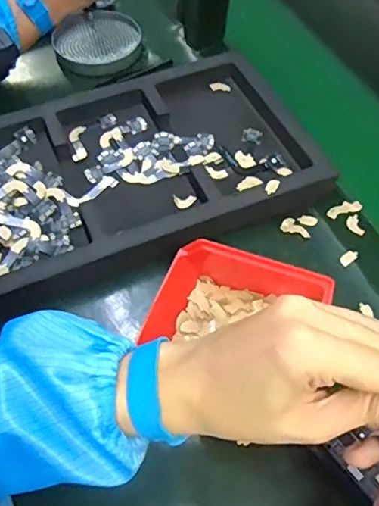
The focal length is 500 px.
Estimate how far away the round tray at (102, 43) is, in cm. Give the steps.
Endpoints: (51, 43), (142, 43)
Actual size ≈ 12.2 cm
Size in pixels = 142 - 51 = 91 px
Distance = focal length × actual size / size in pixels = 500 × 12.2 / 91 = 67.0 cm
